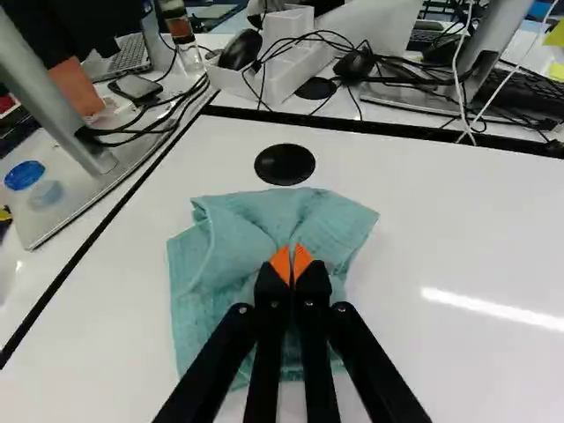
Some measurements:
In camera coordinates, the round black cap seen at (x=285, y=164) has a depth of thirty centimetres.
Relative to the camera, the spot at (x=226, y=254) sits at a depth of eighteen centimetres.
The spot at (x=486, y=219) appears at a camera distance of twenty-four centimetres.
The distance from the camera to the spot at (x=323, y=199) is twenty-three centimetres.
